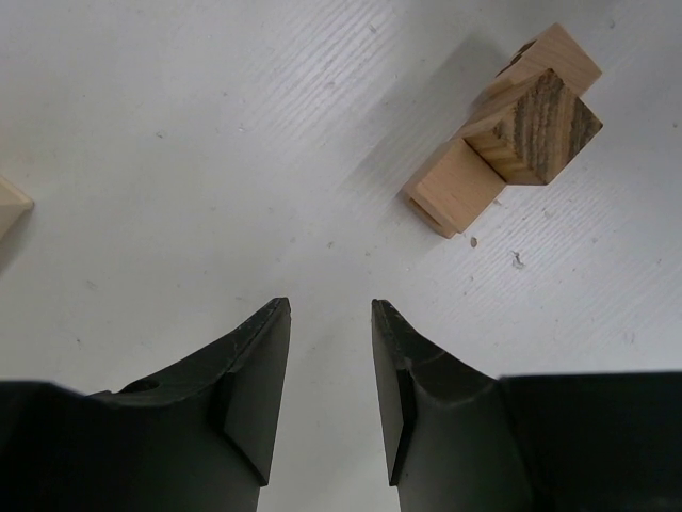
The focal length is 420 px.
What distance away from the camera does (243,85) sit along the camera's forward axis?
0.208 meters

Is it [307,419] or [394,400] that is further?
[307,419]

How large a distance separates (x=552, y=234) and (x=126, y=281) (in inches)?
9.26

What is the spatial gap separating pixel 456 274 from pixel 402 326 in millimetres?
131

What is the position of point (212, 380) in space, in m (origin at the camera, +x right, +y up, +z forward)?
(-0.024, -0.022, 0.077)

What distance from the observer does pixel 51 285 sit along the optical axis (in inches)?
8.75

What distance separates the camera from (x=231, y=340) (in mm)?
102

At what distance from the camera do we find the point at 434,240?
0.228 metres

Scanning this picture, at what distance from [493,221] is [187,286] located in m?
0.171

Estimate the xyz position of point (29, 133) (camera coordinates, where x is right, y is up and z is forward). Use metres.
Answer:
(-0.158, 0.064, 0.207)

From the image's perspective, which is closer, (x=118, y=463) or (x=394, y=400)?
(x=118, y=463)

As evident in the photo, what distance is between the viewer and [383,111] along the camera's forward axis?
21.4cm

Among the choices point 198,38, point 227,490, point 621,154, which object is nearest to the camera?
point 227,490

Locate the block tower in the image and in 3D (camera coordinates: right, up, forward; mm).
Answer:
[512, 128], at (59, 47, 146)

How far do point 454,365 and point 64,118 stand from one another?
223 millimetres

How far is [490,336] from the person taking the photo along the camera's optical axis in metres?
0.240

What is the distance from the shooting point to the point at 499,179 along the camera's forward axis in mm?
179

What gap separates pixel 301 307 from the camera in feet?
0.760
